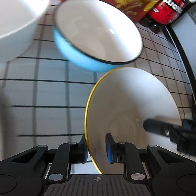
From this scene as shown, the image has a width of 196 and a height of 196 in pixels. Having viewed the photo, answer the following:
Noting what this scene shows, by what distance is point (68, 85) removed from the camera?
203 mm

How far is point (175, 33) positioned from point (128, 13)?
19.4cm

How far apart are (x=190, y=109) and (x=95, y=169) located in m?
0.31

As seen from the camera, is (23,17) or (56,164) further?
(23,17)

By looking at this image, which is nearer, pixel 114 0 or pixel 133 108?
pixel 133 108

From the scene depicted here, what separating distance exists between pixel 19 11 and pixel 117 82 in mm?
206

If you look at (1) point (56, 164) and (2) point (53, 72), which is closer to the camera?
(1) point (56, 164)

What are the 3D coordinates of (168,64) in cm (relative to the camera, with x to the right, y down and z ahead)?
(19.5, -9.4, 34.6)

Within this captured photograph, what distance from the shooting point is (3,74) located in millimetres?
166

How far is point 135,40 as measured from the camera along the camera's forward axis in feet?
0.67

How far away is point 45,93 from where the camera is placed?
184 mm

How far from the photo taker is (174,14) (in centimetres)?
28.9

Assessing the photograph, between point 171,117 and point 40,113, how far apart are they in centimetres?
18.3

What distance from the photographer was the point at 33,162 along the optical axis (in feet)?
0.22

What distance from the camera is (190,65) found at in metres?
0.33

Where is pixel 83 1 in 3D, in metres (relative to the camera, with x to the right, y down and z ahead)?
(-0.023, -0.157, 0.186)

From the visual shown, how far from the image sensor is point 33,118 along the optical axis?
0.17 m

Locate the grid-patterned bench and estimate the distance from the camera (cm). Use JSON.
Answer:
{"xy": [52, 96], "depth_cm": 18.6}
